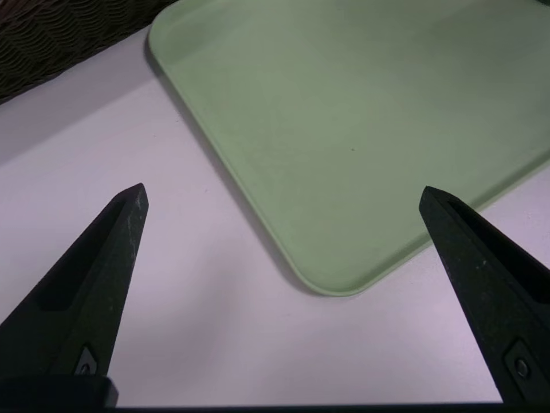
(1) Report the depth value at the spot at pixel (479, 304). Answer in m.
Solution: Close to 0.094 metres.
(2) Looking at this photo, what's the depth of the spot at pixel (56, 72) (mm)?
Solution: Close to 291 millimetres.
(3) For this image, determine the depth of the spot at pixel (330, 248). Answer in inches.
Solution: The camera is 10.3 inches from the spot at pixel (330, 248).
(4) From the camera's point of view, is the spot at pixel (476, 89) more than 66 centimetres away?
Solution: No.
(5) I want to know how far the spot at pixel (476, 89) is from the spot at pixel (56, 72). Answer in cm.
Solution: 33.7 centimetres
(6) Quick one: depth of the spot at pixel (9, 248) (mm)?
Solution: Approximately 258 millimetres.
